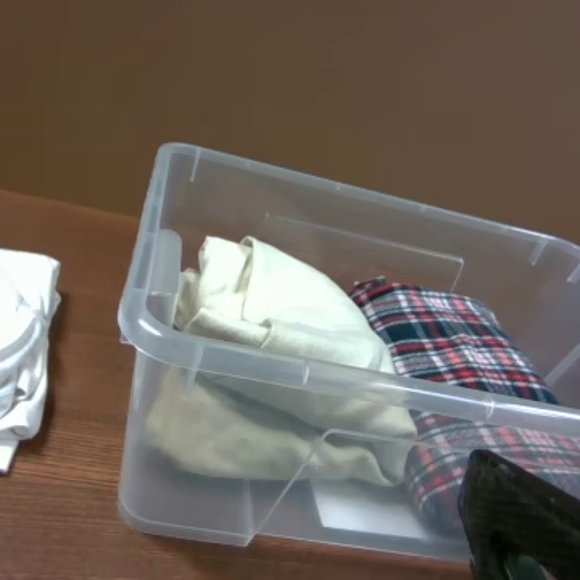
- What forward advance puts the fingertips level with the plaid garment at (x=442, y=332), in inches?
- ~10.8 inches
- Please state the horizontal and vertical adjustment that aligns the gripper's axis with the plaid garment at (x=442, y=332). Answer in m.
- 0.175 metres right; 0.131 metres down
